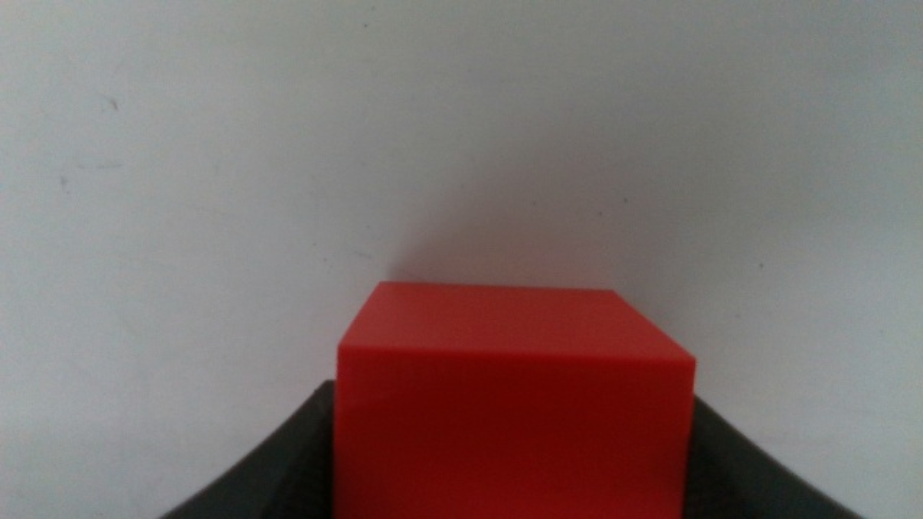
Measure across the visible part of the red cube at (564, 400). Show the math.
Actual span ≈ 5.5 cm
Opposite edges: (335, 400), (692, 400)
Span in pixels = 692 - 335 = 357 px
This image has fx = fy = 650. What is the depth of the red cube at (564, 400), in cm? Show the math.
Depth = focal length · actual span / span in pixels = 650 · 5.5 / 357 = 10.0 cm
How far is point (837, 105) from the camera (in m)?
0.137
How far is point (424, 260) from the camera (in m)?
0.141
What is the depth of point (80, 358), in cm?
14.5
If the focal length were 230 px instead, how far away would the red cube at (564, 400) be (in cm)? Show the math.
Depth = focal length · actual span / span in pixels = 230 · 5.5 / 357 = 3.5 cm
